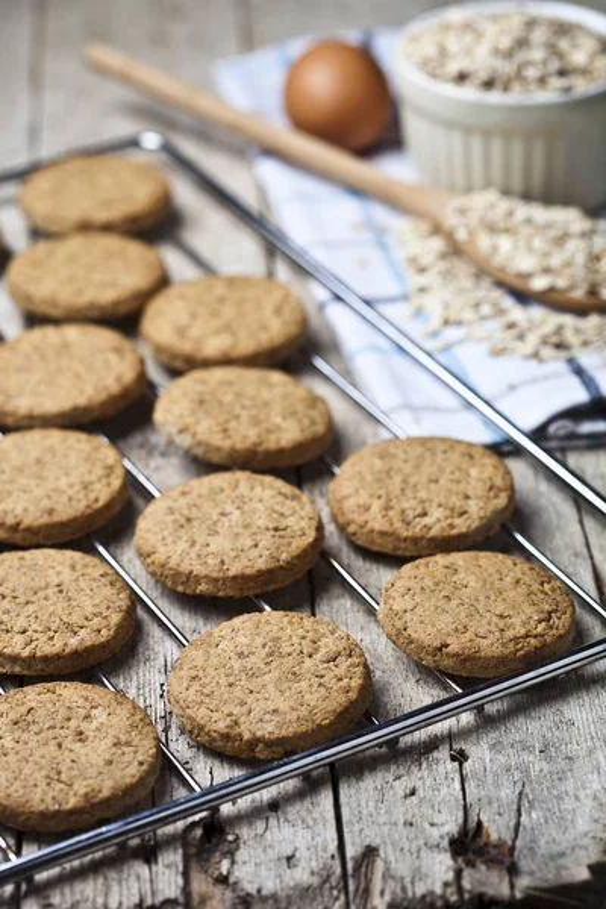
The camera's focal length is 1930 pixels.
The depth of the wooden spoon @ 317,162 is 84.4 cm.
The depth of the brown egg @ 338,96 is 85.0 cm.
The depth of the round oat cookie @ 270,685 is 60.1 cm.
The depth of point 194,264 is 81.2 cm.
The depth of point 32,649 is 61.2 cm.
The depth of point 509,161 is 79.9 cm.
